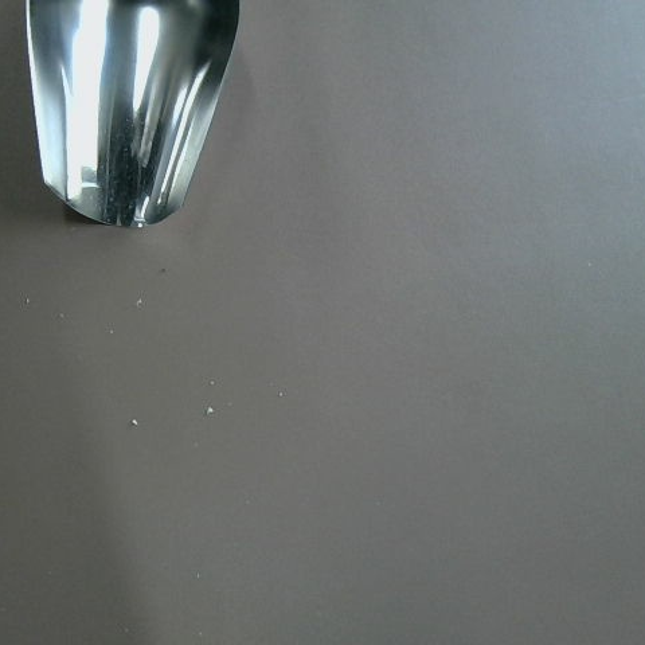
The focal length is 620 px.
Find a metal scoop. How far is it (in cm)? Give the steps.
Pixel: (128, 73)
Edge pixels: (35, 113), (212, 113)
Apparent span = 212 - 35 = 177 px
True span ≈ 8.3 cm
Distance = focal length × true span / apparent span = 620 × 8.3 / 177 = 29.1 cm
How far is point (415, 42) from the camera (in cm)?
33.1
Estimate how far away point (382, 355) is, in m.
0.332
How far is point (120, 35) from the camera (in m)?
0.294
